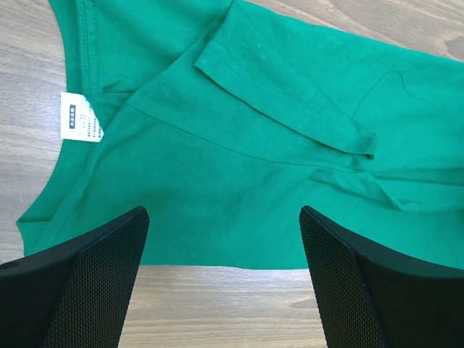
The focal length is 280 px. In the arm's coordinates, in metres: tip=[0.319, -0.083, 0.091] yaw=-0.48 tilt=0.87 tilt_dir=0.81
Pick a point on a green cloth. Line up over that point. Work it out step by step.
Green cloth: pixel (243, 114)
Where the gripper would land: (194, 192)
Offset right in the image ≈ 0.041 m
Offset up in the image ≈ 0.063 m
Image right, in the arm's axes = (cos(yaw), sin(yaw)) = (cos(-0.48), sin(-0.48)) = (0.887, -0.462)
Image up, in the arm's axes = (-sin(yaw), cos(yaw)) = (0.462, 0.887)
Move = offset right * image right + offset up * image up = 0.041 * (0.887, -0.462) + 0.063 * (0.462, 0.887) = (0.065, 0.037) m
New position = tip + move = (0.319, -0.083) + (0.065, 0.037) = (0.384, -0.046) m
Distance to move = sqrt(0.065^2 + 0.037^2) = 0.075 m
Lined up already (within 0.02 m)? 0.075 >= 0.02, so no
